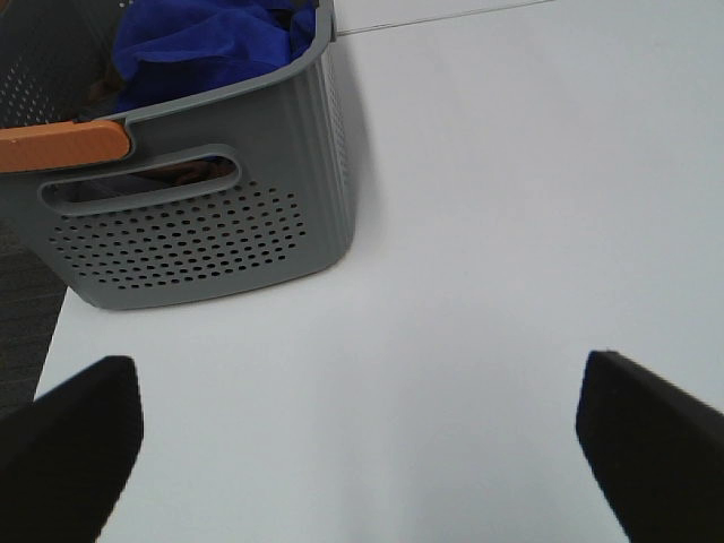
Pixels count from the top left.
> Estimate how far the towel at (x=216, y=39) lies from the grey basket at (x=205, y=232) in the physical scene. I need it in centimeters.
26.0 centimeters
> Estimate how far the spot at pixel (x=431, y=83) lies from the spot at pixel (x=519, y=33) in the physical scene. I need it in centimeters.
13.1 centimeters
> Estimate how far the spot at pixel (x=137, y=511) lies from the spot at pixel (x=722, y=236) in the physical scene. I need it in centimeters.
45.7 centimeters
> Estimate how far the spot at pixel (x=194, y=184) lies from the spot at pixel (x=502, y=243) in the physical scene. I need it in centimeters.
24.4 centimeters
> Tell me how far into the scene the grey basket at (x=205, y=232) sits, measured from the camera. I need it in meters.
0.382 meters
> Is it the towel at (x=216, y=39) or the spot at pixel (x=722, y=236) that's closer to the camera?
The spot at pixel (x=722, y=236)
